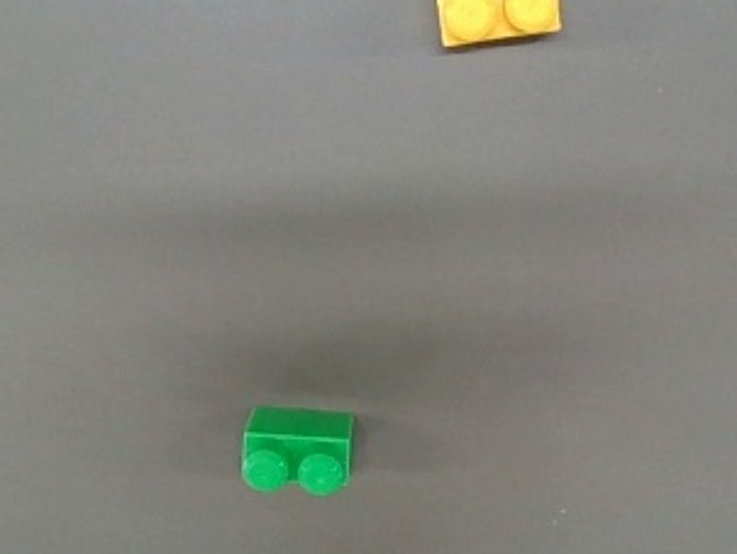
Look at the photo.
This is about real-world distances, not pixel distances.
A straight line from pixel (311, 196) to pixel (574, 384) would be 19.9cm long.
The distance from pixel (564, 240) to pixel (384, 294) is 11.2cm.
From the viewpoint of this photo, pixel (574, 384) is 58.5cm away.
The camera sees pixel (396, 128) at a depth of 54.0cm.
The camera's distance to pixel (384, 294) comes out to 57.1cm.
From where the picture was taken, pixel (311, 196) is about 55.4cm away.
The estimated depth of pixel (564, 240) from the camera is 55.7cm.
